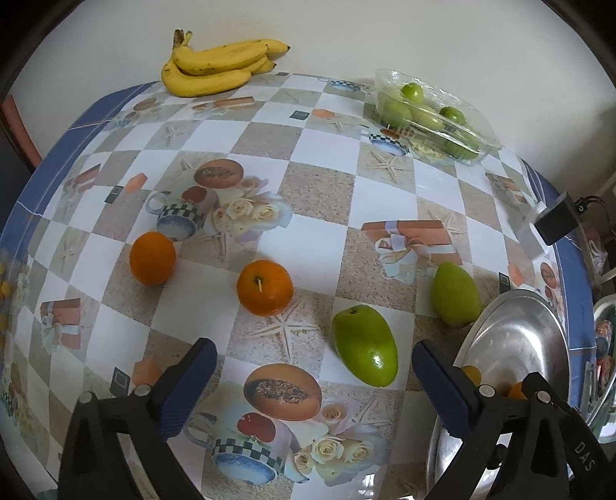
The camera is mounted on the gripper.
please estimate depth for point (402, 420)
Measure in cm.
Close to 14 centimetres.
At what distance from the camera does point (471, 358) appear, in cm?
Approximately 16 centimetres.
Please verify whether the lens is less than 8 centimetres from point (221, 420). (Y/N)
N
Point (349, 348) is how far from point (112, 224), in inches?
Best guess: 10 inches.
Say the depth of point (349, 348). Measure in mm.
It's 131 millimetres away.
